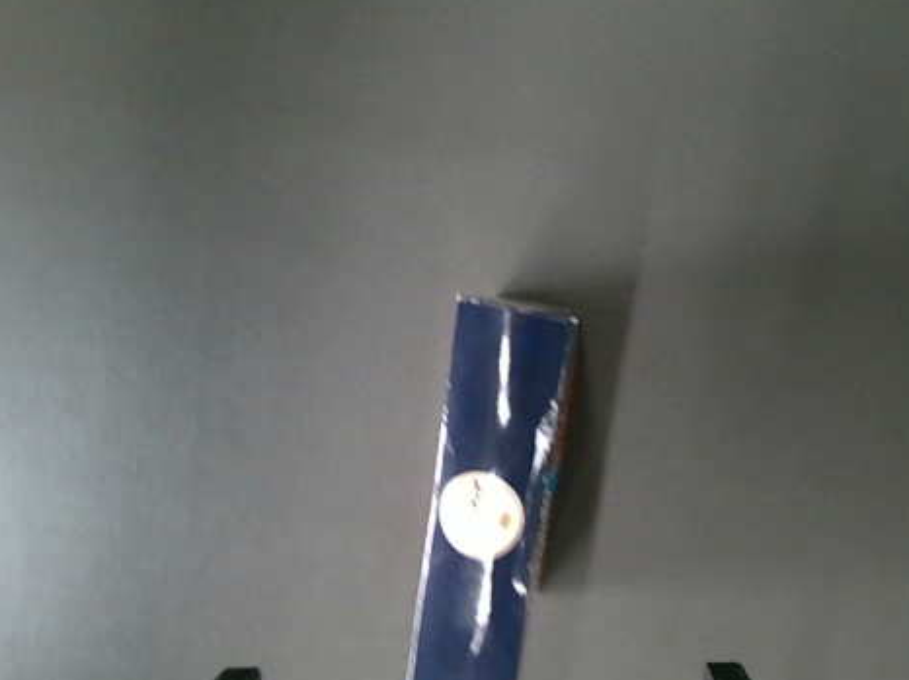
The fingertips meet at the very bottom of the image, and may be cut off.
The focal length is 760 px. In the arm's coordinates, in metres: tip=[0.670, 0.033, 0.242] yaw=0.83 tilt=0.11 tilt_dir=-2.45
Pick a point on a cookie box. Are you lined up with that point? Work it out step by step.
Cookie box: at (492, 501)
Where the gripper would land: (530, 526)
Gap right in the image ≈ -0.013 m
Gap up in the image ≈ 0.010 m
Image right, in the arm's axes = (cos(yaw), sin(yaw)) = (cos(0.83), sin(0.83)) = (0.675, 0.738)
Image up, in the arm's axes = (-sin(yaw), cos(yaw)) = (-0.738, 0.675)
Move = gap right × image right + gap up × image up = -0.013 × (0.675, 0.738) + 0.010 × (-0.738, 0.675) = (-0.016, -0.003) m
New position = tip + move = (0.670, 0.033) + (-0.016, -0.003) = (0.654, 0.030) m
Distance to move = √((-0.016)² + (-0.003)²) = 0.016 m
Lined up (within 0.02 m)? 0.016 < 0.02, so yes
